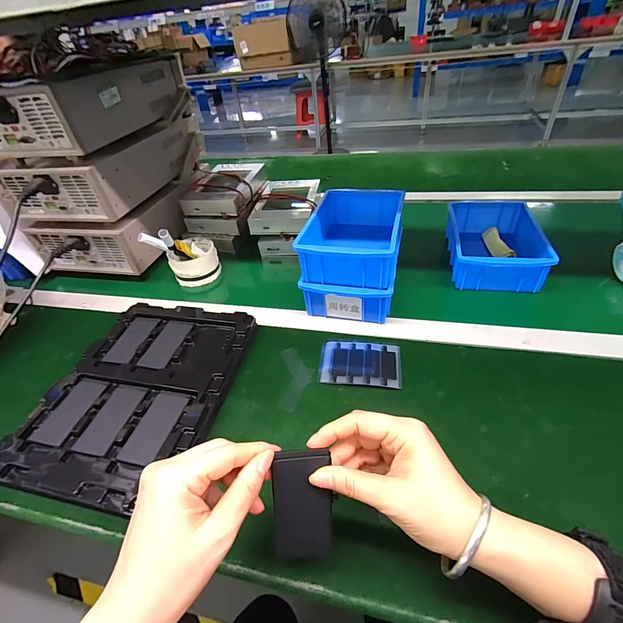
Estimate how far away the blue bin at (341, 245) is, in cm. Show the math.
Edges: (293, 242), (400, 242)
Real size ≈ 16.6 cm
Apparent size = 400 - 293 = 107 px
Focal length ≈ 340 px
Distance from the camera = focal length · real size / apparent size = 340 · 16.6 / 107 = 52.7 cm
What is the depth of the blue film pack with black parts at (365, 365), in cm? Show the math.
Edges: (320, 360), (400, 367)
Real size ≈ 10.5 cm
Apparent size = √((400 - 320)² + (367 - 360)²) = 80 px
Distance from the camera = focal length · real size / apparent size = 340 · 10.5 / 80 = 44.6 cm
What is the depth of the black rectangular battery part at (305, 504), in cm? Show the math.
Edges: (299, 450), (305, 560)
Real size ≈ 8.4 cm
Apparent size = √((305 - 299)² + (560 - 450)²) = 110 px
Distance from the camera = focal length · real size / apparent size = 340 · 8.4 / 110 = 26.0 cm
